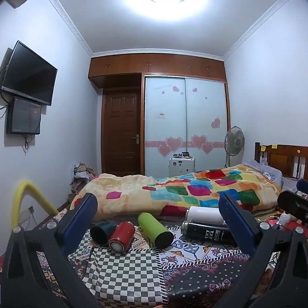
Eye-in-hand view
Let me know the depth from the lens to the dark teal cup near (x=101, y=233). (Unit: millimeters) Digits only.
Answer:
403
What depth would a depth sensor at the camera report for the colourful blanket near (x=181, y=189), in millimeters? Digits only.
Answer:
962
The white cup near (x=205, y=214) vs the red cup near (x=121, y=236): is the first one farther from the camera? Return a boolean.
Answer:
true
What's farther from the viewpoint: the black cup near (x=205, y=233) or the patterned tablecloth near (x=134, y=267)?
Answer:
black cup
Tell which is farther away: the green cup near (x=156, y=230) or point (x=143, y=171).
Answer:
point (x=143, y=171)
